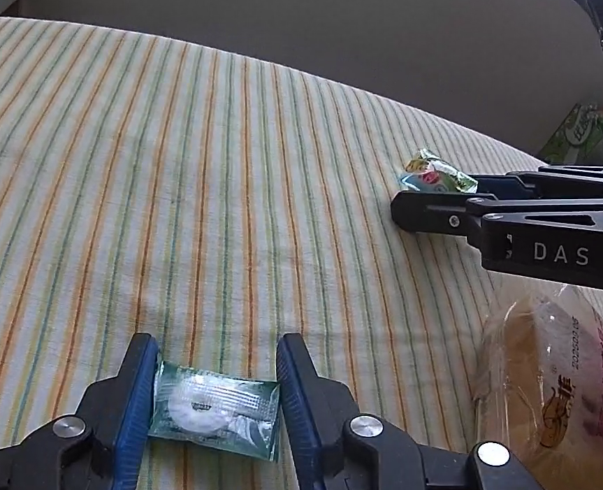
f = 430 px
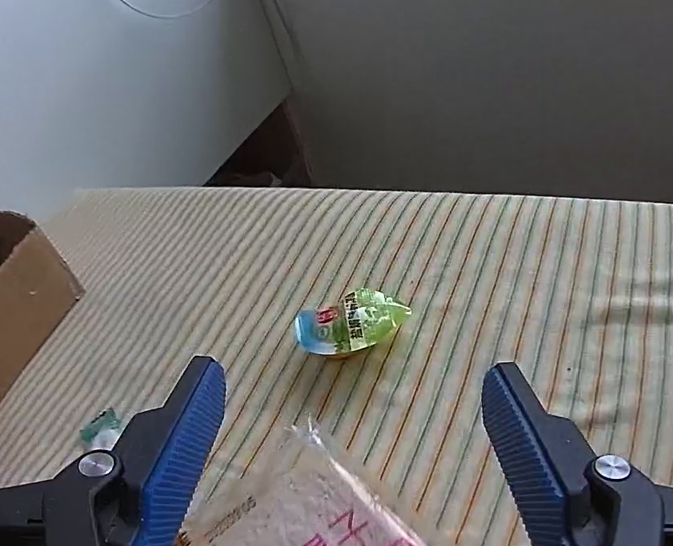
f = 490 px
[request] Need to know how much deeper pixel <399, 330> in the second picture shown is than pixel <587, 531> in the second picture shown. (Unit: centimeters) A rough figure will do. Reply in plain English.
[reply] Something like 16 centimetres.
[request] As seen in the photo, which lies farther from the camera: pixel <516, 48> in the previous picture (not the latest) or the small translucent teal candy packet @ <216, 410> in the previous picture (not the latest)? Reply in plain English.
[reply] Pixel <516, 48> in the previous picture (not the latest) is deeper.
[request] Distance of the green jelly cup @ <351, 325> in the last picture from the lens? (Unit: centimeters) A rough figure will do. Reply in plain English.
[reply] The green jelly cup @ <351, 325> in the last picture sits about 21 centimetres away.
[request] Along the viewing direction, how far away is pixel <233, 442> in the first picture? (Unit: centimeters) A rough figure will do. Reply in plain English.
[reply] It's 10 centimetres away.
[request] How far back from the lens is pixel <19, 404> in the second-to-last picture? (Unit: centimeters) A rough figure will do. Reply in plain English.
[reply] Its depth is about 9 centimetres.
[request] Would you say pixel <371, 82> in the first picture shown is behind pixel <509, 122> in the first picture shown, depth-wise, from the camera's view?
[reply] no
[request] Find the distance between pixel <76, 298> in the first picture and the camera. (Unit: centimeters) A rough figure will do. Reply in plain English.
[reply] Close to 11 centimetres.
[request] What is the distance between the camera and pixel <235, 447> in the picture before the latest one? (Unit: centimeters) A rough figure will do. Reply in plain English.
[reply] I'd estimate 10 centimetres.
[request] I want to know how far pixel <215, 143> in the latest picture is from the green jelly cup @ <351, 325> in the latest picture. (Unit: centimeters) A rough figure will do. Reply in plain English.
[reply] Around 52 centimetres.
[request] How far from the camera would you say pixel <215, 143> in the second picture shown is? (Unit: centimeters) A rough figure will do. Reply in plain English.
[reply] About 65 centimetres from the camera.
